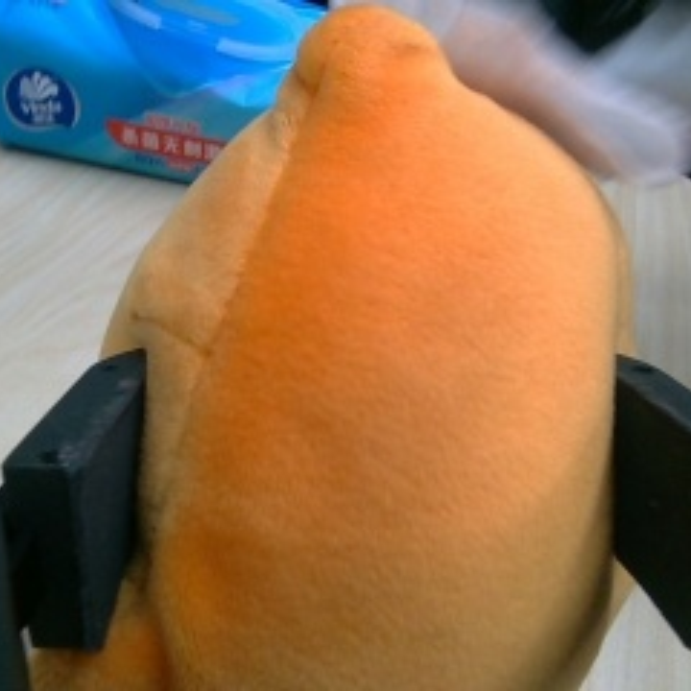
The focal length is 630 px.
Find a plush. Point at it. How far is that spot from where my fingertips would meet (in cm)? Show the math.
Where the fingertips would meet: at (367, 381), depth ≈ 11.2 cm
Plush: at (372, 309), depth ≈ 7.3 cm
Forward = object depth - fingertip depth = 7.3 - 11.2 = -3.9 cm
Right of the fingertips ≈ -0.3 cm
Down from the fingertips ≈ -1.1 cm
Distance = √(forward² + right² + down²) = √((-3.9)² + (-0.3)² + (-1.1)²) = 4.1 cm
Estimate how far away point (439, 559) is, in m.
0.068
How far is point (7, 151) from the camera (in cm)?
30.5
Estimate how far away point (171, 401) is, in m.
0.081
